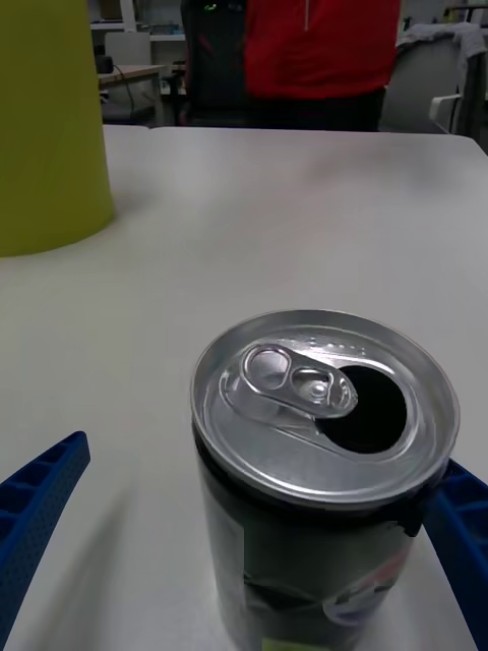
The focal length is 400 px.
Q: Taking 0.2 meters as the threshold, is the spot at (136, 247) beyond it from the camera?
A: yes
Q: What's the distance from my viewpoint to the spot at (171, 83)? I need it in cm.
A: approx. 294.1 centimeters
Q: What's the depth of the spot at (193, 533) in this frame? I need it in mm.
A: approx. 159 millimeters
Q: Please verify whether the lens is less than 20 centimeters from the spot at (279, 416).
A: yes
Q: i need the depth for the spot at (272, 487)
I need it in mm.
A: approx. 66 millimeters
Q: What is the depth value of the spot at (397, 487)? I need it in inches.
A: approx. 2.6 inches
